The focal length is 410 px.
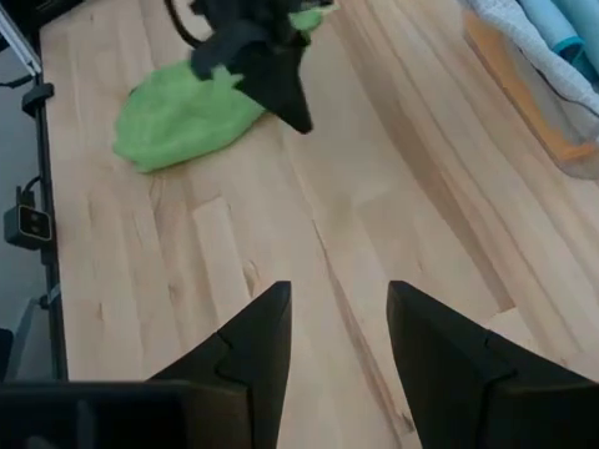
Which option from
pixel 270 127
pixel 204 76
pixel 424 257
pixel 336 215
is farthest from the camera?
pixel 270 127

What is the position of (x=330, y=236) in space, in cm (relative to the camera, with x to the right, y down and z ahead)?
(3.2, 1.2, 42.4)

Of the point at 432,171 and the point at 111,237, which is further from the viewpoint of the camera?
the point at 111,237

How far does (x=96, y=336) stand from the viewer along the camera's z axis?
18.61 inches

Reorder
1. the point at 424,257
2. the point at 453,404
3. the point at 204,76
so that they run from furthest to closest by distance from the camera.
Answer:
the point at 424,257
the point at 204,76
the point at 453,404

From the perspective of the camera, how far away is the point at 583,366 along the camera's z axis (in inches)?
12.48

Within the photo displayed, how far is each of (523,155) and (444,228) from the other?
0.106 meters

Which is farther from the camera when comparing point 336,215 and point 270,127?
point 270,127

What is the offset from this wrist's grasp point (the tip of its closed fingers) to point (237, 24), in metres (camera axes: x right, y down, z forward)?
(-0.056, -0.161, 0.177)

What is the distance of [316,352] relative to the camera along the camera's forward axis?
0.387 m

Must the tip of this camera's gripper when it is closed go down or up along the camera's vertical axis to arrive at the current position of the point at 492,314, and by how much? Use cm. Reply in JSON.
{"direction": "down", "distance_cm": 6.0}

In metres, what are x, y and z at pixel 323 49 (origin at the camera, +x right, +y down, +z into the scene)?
(0.031, -0.222, 0.512)

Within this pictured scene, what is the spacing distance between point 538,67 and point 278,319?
342 mm

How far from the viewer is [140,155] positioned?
508 millimetres

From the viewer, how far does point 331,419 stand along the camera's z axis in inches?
14.25

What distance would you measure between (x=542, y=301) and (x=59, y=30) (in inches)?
32.84

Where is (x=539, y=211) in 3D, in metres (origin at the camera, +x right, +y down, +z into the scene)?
(0.223, -0.012, 0.367)

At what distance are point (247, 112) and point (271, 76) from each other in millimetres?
145

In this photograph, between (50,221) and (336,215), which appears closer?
(336,215)

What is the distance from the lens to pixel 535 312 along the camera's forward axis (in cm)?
34.0

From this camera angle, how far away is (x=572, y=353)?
0.322 meters

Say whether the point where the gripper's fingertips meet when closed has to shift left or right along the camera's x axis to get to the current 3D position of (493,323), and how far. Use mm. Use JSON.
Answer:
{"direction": "right", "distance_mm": 157}

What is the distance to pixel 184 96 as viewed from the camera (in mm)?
507

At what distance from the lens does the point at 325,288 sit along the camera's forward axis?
0.406 meters

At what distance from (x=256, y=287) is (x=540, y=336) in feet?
0.883

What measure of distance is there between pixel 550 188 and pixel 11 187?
87.88 inches

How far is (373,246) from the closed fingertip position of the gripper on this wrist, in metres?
0.303
